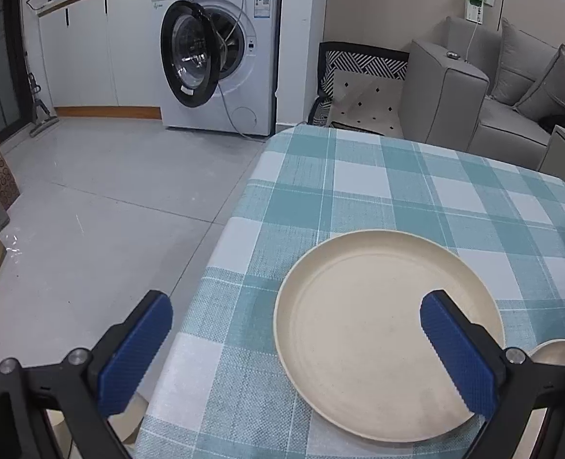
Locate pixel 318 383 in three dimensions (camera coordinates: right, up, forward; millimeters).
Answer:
(25, -115, 199)

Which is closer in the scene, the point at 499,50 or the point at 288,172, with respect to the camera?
the point at 288,172

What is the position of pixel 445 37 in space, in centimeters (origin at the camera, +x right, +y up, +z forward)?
(89.3, 103.9, 119.7)

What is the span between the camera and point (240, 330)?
0.232 m

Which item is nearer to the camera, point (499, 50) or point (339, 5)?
point (499, 50)

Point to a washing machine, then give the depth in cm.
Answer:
(217, 49), 92.1 cm

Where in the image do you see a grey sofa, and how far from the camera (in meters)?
[517, 102], 1.058 meters

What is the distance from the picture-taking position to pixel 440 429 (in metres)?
0.150

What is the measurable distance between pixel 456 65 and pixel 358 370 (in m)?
1.098

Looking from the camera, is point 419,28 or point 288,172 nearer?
point 288,172

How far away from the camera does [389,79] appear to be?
1.524 metres

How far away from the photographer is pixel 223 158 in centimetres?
128.9

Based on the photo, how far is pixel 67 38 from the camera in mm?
1253

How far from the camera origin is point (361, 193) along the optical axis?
1.218 ft

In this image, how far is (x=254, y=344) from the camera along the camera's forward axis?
8.79 inches

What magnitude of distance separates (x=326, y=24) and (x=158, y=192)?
4.310 feet

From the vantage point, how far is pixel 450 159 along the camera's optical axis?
0.451 m

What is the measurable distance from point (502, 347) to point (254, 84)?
131.2 centimetres
